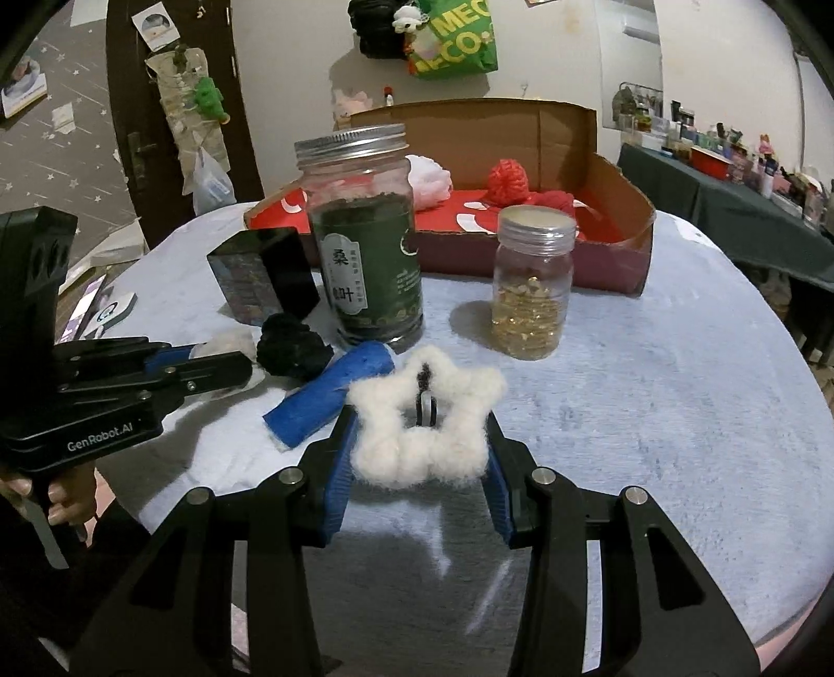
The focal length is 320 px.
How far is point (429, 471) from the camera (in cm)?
9.6
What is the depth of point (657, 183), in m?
0.71
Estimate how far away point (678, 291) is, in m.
0.21
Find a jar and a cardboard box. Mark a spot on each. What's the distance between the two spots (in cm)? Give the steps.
Jar: pixel (360, 198), depth ~ 13.6 cm
Cardboard box: pixel (467, 135), depth ~ 38.9 cm
Difference in the image plane ~ 24.0 cm
Depth difference = 38.9 - 13.6 = 25.3 cm
Straight-line distance = sqrt(difference in the image plane**2 + depth difference**2) = sqrt(24.0**2 + 25.3**2) = 34.9 cm
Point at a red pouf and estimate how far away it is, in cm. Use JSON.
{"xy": [508, 186], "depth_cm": 34.8}
